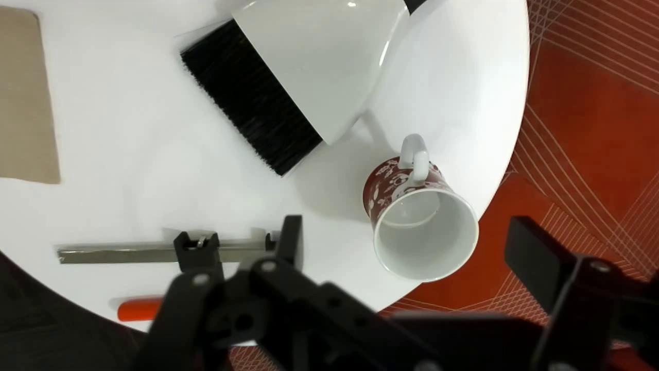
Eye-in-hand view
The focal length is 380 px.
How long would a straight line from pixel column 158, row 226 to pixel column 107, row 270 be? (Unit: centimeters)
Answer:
8.7
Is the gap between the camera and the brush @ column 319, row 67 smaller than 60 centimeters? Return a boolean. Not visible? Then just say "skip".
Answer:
true
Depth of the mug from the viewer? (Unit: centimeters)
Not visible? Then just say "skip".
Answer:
42.0
